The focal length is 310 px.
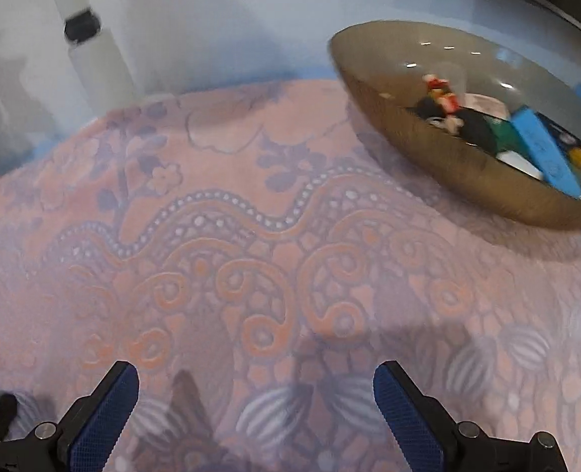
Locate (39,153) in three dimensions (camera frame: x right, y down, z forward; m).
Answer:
(-0.367, -0.142, 0.341)

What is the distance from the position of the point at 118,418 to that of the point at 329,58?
399mm

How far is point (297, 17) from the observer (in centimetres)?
29.3

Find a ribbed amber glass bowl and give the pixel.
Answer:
(451, 164)

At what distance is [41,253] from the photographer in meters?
0.187

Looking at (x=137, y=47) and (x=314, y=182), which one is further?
(x=137, y=47)

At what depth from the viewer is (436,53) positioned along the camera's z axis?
0.239 meters

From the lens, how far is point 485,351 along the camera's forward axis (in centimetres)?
12.6

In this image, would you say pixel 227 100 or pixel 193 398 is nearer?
pixel 193 398

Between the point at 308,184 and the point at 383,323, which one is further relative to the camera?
the point at 308,184

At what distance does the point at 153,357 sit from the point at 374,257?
0.420 feet

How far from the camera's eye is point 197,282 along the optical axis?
6.40 inches

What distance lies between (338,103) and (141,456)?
292 mm

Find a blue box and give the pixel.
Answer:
(544, 157)

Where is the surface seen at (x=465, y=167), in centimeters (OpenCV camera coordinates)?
(8.4, -3.5, 13.0)

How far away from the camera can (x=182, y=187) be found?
211 millimetres

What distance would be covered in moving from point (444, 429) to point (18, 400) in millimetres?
223

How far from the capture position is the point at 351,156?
21.7cm

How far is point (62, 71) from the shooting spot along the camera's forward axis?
0.885ft
